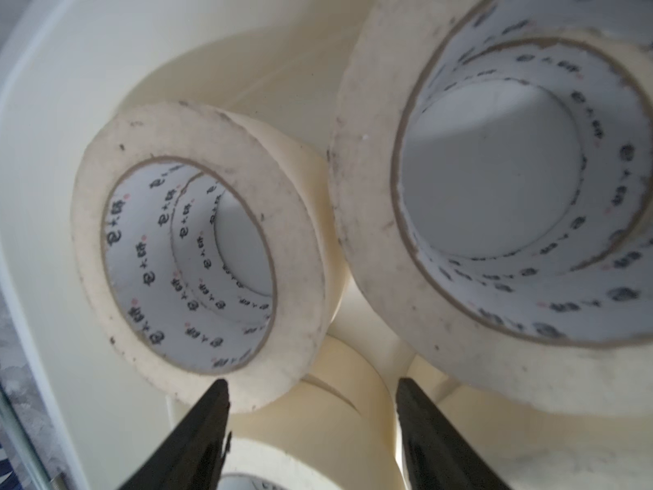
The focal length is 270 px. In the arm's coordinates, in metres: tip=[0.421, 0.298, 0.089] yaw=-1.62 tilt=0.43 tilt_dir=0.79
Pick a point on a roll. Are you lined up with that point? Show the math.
Roll: pixel (212, 268)
Where the gripper would land: (356, 310)
Offset right in the image ≈ -0.088 m
Offset up in the image ≈ 0.020 m
Image right, in the arm's axes = (cos(yaw), sin(yaw)) = (cos(-1.62), sin(-1.62)) = (-0.049, -0.999)
Image up, in the arm's axes = (-sin(yaw), cos(yaw)) = (0.999, -0.049)
Move = offset right * image right + offset up * image up = -0.088 * (-0.049, -0.999) + 0.020 * (0.999, -0.049) = (0.024, 0.087) m
New position = tip + move = (0.421, 0.298) + (0.024, 0.087) = (0.445, 0.385) m
Length of the move = sqrt(0.024^2 + 0.087^2) = 0.090 m
Lined up (within 0.02 m)? 0.090 >= 0.02, so no
